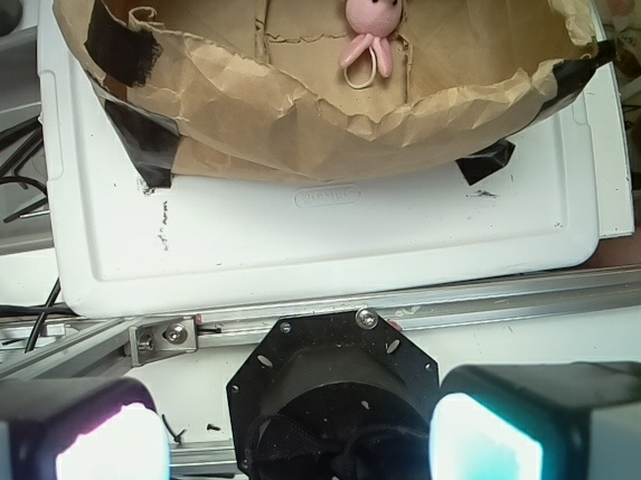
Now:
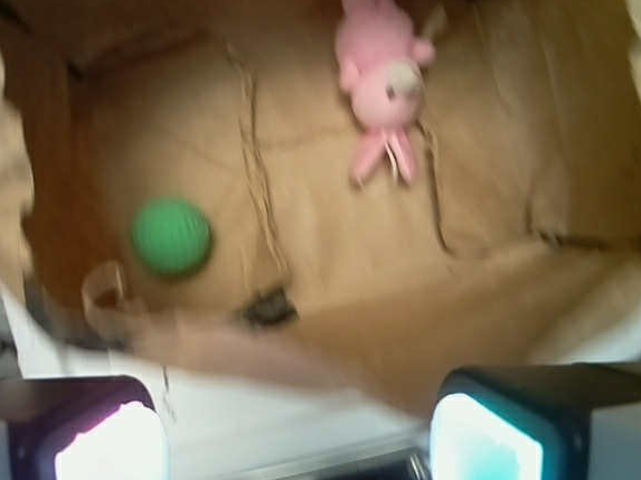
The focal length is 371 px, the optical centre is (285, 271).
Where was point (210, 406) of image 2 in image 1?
[198, 241]
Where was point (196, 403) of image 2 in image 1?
[186, 237]
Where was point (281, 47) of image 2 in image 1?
out of view
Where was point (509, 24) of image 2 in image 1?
out of view
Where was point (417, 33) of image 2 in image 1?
out of view
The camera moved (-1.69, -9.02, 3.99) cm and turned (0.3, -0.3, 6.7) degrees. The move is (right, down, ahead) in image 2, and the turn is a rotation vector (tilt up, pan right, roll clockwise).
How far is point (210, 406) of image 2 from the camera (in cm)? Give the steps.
Match in image 1: (198, 241)
Lens distortion: small
Corrected for the turn = (198, 241) rotated by (-0.3, 0.3, -6.7) degrees = (197, 253)
Parallax in y = 253 - 406 = -153 px
Pixels from centre = 253 - 271 = -18 px
Depth = (focal length × move down - pixels from centre × move ahead) / parallax = (371 × (-9.02) - (-18) × 3.99) / (-153) = (-3346.42 - (-71.82)) / (-153) = -3274.6 / (-153) = 21.4 cm
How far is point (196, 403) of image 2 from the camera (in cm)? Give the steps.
Match in image 1: (186, 237)
Lens distortion: small
Corrected for the turn = (186, 237) rotated by (-0.3, 0.3, -6.7) degrees = (185, 251)
Parallax in y = 251 - 403 = -152 px
Pixels from centre = 251 - 271 = -20 px
Depth = (focal length × move down - pixels from centre × move ahead) / parallax = (371 × (-9.02) - (-20) × 3.99) / (-152) = (-3346.42 - (-79.8)) / (-152) = -3266.62 / (-152) = 21.5 cm
